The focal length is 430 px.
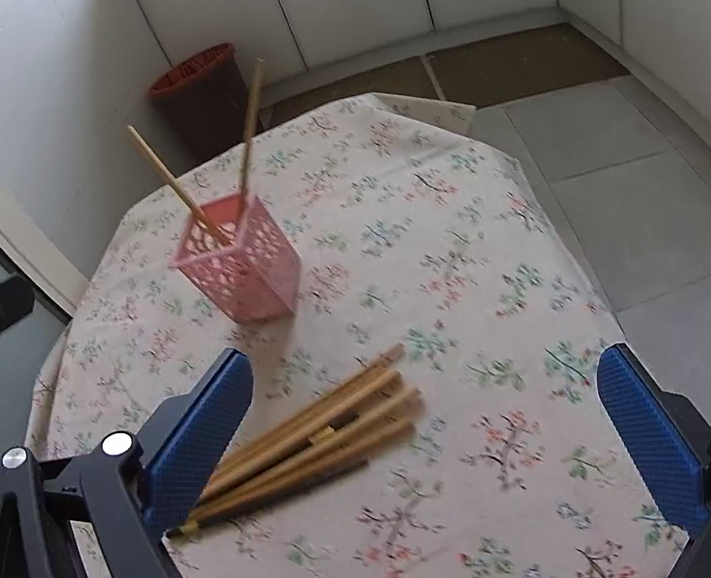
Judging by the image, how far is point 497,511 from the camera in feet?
0.780

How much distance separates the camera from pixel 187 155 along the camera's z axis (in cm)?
117.4

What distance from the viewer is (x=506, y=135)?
0.826m

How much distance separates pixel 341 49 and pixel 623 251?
97.8 cm

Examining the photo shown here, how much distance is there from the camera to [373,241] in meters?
0.411

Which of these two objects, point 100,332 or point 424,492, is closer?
point 424,492

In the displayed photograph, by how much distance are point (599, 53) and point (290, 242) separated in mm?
1025

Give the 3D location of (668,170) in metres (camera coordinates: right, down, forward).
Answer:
(0.577, -0.208, 0.619)

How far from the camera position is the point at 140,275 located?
0.531 m

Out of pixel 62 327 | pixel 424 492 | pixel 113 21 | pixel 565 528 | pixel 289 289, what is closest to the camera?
pixel 565 528

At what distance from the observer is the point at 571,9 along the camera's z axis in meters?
0.913

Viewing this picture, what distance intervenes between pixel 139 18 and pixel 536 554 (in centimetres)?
140.7

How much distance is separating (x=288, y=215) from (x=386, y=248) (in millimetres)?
141

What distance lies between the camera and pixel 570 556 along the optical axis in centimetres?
20.2

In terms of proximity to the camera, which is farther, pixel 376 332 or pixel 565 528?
pixel 376 332

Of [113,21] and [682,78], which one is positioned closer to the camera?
[682,78]

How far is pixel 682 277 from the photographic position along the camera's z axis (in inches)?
20.01

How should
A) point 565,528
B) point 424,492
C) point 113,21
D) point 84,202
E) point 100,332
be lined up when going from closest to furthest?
point 565,528 < point 424,492 < point 100,332 < point 84,202 < point 113,21

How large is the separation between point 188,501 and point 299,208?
16.78 inches

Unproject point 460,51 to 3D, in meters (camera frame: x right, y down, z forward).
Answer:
(0.297, -0.705, 1.107)

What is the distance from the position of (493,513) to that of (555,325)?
0.145 m

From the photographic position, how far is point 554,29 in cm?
102.5

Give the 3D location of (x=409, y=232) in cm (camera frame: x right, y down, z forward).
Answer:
(5.1, -5.3, 40.1)
